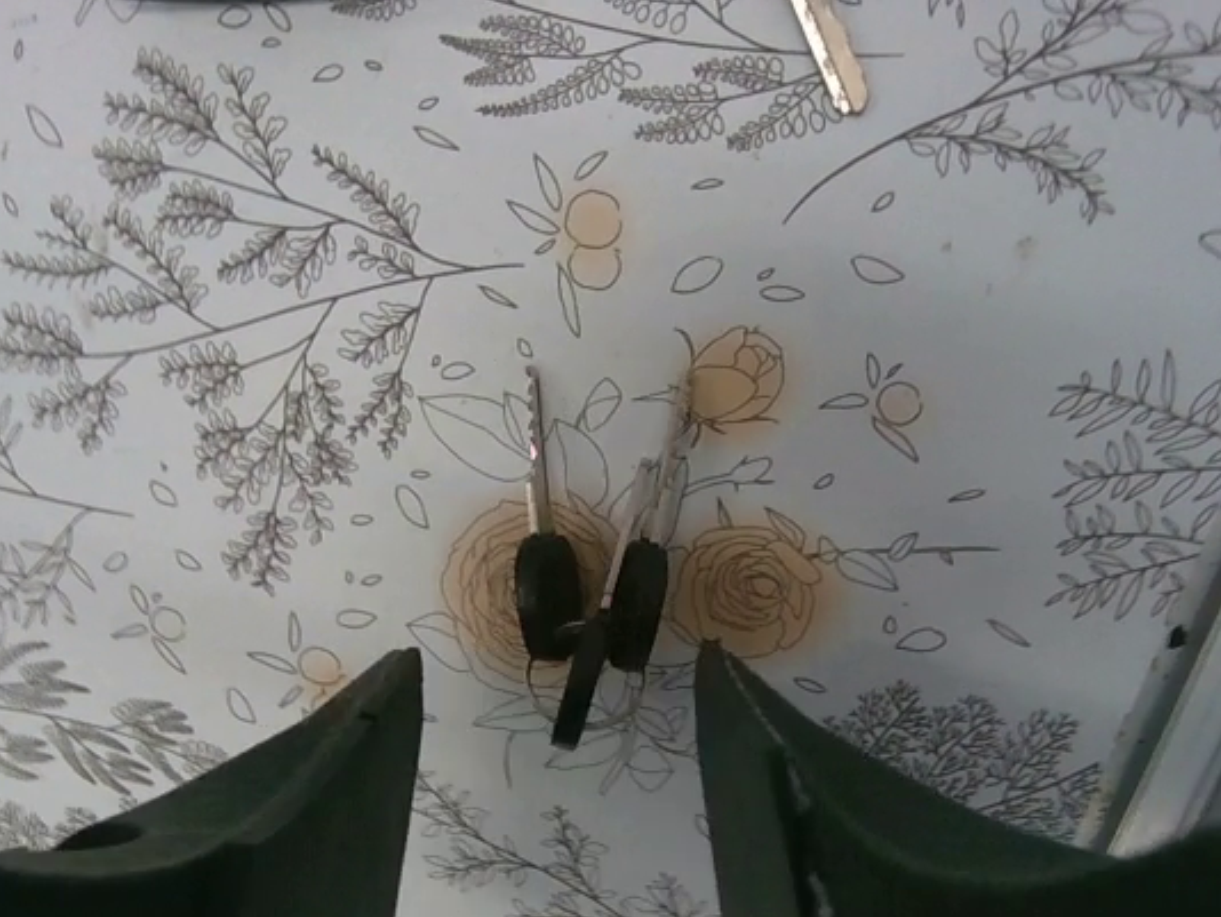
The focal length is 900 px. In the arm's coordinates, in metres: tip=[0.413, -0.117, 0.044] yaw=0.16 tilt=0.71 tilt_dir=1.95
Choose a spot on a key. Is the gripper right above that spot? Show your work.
Key: at (549, 581)
Going straight down, the gripper lands at: (571, 650)
Error right in the picture ≈ -0.004 m
Error up in the picture ≈ 0.012 m
Picture right, in the arm's axes = (cos(yaw), sin(yaw)) = (cos(0.16), sin(0.16)) = (0.987, 0.159)
Picture up, in the arm's axes = (-sin(yaw), cos(yaw)) = (-0.159, 0.987)
Move = error right * picture right + error up * picture up = -0.004 * (0.987, 0.159) + 0.012 * (-0.159, 0.987) = (-0.006, 0.011) m
Goal = tip + move = (0.413, -0.117) + (-0.006, 0.011) = (0.407, -0.106) m
Distance to move = sqrt((-0.006)^2 + 0.011^2) = 0.013 m
Lined up (within 0.02 m)? 0.013 < 0.02, so yes
